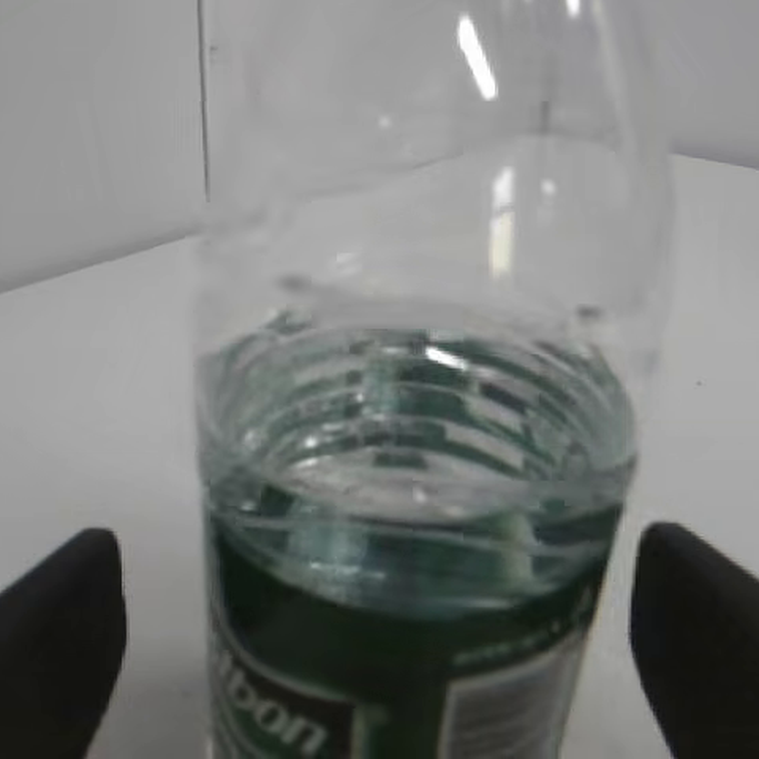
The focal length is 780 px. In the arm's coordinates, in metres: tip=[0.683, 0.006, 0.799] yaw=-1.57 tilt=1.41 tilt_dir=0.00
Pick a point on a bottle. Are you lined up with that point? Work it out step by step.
Bottle: at (434, 260)
Spot straight below the gripper: below the image
Offset right in the image ≈ 0.036 m
Offset up in the image ≈ 0.306 m
Image right, in the arm's axes = (cos(yaw), sin(yaw)) = (cos(-1.57), sin(-1.57)) = (0.001, -1.000)
Image up, in the arm's axes = (-sin(yaw), cos(yaw)) = (1.000, 0.001)
Move = offset right * image right + offset up * image up = 0.036 * (0.001, -1.000) + 0.306 * (1.000, 0.001) = (0.306, -0.036) m
New position = tip + move = (0.683, 0.006) + (0.306, -0.036) = (0.989, -0.030) m
Distance to move = sqrt(0.306^2 + (-0.036)^2) = 0.308 m
Lined up (within 0.02 m)? 0.308 >= 0.02, so no
